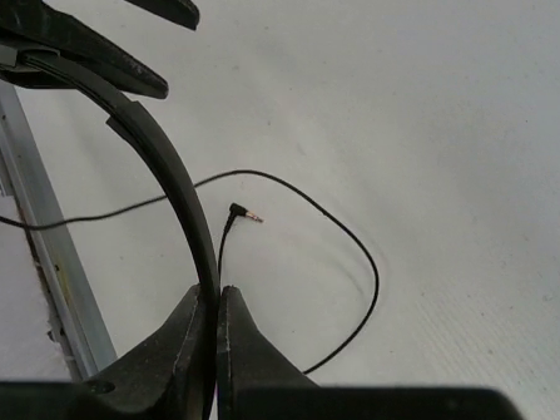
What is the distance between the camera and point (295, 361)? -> around 13.5 in
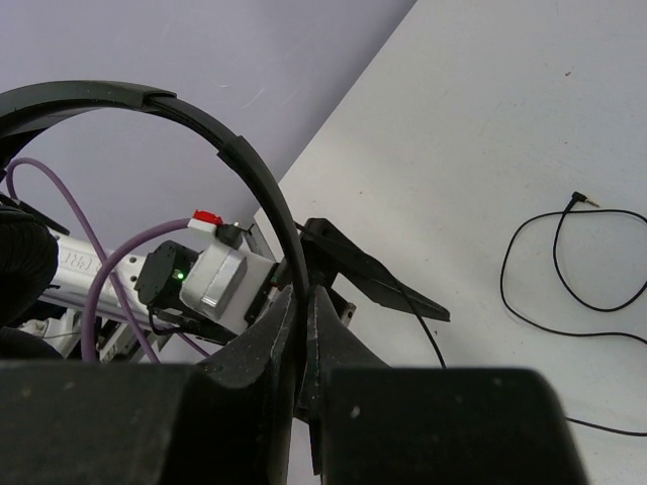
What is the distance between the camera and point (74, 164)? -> around 29.0 in
